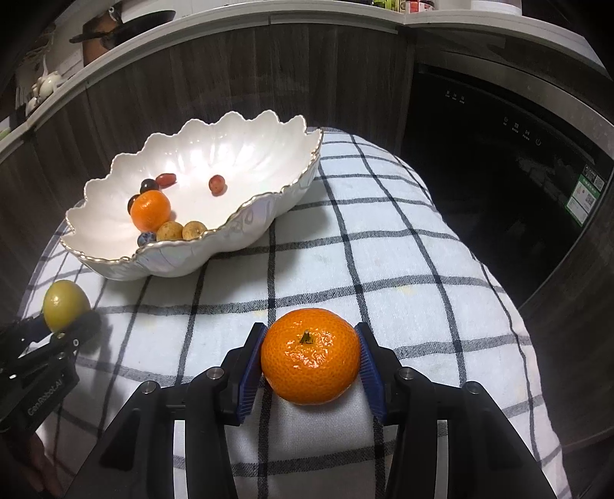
1. The mandarin near (311, 357) is how far from the camera?
8.6 centimeters
2. Tell me by how much the tabletop near (383, 269) is farther from the camera than the surface at (252, 428).
6.8 centimeters
3. What's the depth of the surface at (484, 314) in this frame?
13.7 centimeters
4. Depth order question: does the surface at (342, 85) come after the surface at (139, 224) going away from the camera? Write 1 for yes and 0 for no.
1
5. What is the depth value of the surface at (511, 258)?
33.9 centimeters
6. What's nearer the camera in this picture, the surface at (213, 241) or the surface at (357, 71)?
The surface at (213, 241)
